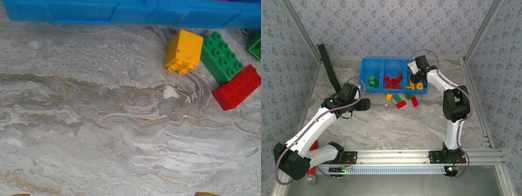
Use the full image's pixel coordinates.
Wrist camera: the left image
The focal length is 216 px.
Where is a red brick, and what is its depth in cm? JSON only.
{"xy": [237, 87], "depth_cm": 28.3}
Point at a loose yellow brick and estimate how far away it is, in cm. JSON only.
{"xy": [184, 51], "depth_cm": 25.8}
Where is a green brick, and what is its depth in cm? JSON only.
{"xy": [221, 56], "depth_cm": 28.3}
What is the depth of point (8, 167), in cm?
23.5
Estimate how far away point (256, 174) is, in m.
0.299
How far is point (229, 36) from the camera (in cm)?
31.2
